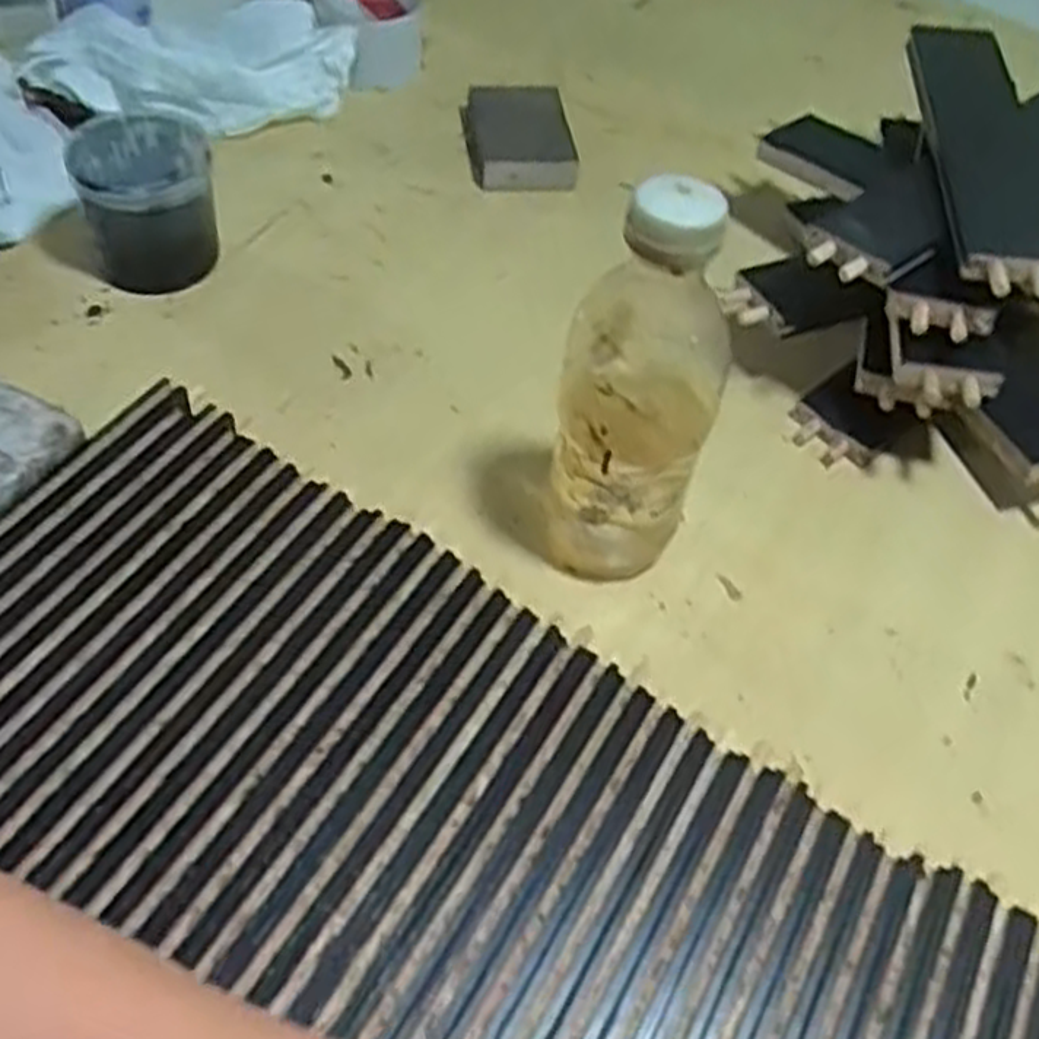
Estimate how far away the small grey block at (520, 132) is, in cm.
81.8
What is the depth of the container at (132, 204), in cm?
68.9
